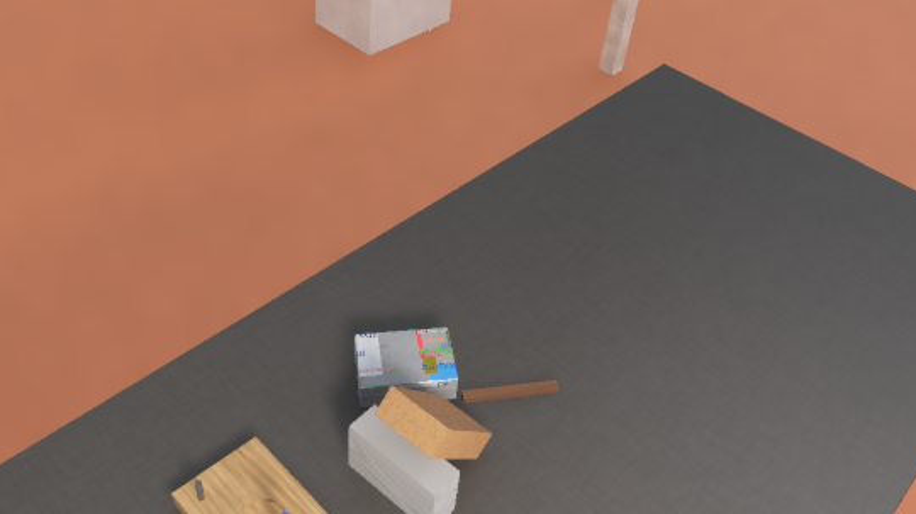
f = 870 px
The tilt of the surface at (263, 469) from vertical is 90°.
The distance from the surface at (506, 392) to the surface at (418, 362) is 10.0 cm.
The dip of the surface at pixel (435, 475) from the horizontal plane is 0°.
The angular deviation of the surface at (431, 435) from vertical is 48°.
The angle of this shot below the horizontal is 44°.
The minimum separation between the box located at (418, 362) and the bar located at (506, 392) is 0.7 cm.
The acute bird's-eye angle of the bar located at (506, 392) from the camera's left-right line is 11°.
